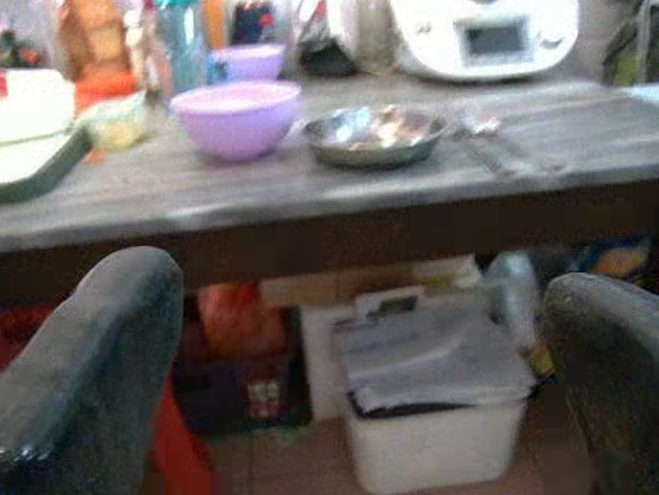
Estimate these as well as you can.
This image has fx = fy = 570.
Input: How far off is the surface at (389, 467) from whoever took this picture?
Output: 1014 mm
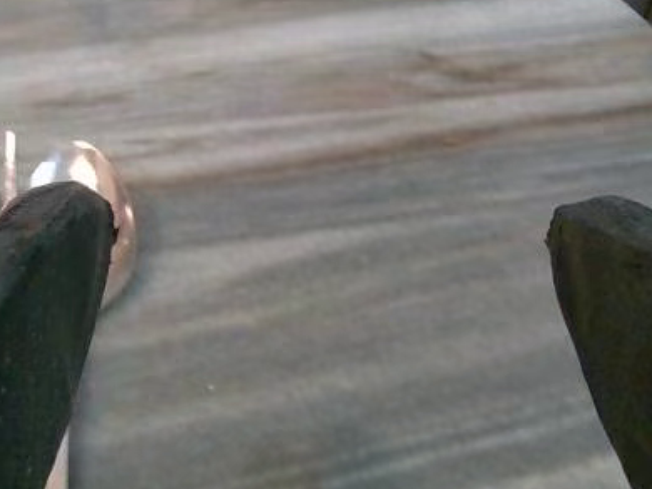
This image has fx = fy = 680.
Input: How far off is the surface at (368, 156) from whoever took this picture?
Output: 270 mm
